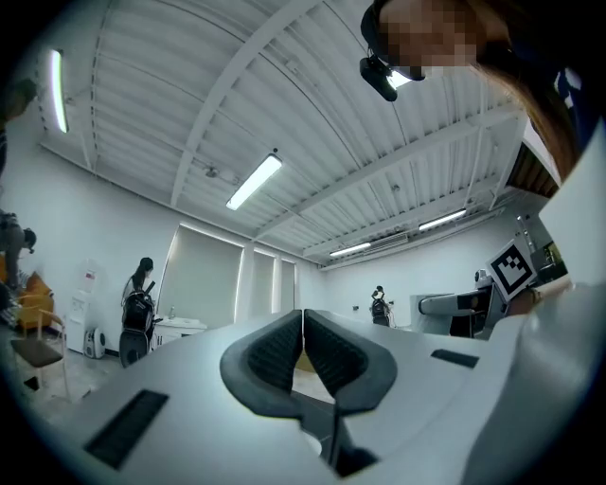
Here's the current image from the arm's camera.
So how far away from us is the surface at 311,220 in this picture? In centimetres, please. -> 359.9 centimetres
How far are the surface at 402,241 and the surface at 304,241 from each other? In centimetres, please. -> 324.7 centimetres
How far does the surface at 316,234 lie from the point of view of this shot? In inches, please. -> 171.2 inches
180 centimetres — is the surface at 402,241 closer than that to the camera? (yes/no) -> no
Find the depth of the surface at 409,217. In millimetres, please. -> 3227 millimetres
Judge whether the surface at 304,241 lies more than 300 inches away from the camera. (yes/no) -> no
